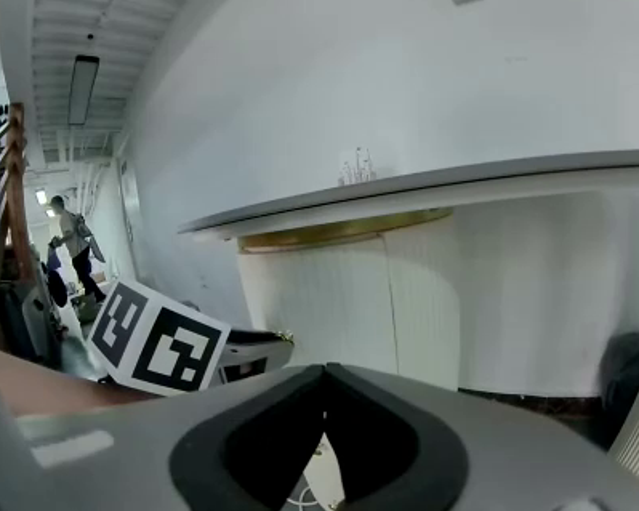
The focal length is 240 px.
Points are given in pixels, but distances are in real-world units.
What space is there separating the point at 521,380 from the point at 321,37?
54.79 inches

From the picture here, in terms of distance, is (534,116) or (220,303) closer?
(534,116)

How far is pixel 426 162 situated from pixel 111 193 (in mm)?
4917

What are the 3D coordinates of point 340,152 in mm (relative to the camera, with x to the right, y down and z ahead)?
(72, -358, 796)

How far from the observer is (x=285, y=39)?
79.7cm

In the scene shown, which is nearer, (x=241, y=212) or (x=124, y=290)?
(x=124, y=290)

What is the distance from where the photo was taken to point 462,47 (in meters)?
0.477

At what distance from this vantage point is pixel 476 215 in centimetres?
58.7

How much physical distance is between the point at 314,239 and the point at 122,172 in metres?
3.832

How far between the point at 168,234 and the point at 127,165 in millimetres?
1584

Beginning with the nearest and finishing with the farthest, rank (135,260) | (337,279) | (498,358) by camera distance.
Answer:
(337,279) → (498,358) → (135,260)

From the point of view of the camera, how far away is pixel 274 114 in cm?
92.7

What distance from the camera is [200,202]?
1.441m

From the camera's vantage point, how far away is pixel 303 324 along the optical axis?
295mm

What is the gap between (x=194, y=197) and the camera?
1.484 meters

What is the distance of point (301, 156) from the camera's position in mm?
896

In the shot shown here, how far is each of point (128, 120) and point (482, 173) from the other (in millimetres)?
3605

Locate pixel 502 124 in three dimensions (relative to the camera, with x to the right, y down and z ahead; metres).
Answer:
(0.477, -0.340, 0.486)

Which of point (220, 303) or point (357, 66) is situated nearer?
point (357, 66)

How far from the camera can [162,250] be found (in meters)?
2.113

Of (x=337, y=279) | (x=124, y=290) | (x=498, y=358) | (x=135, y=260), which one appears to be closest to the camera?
(x=124, y=290)

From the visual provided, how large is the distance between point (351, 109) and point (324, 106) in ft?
0.386

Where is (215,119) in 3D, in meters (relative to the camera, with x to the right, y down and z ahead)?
(-0.589, -0.760, 1.179)
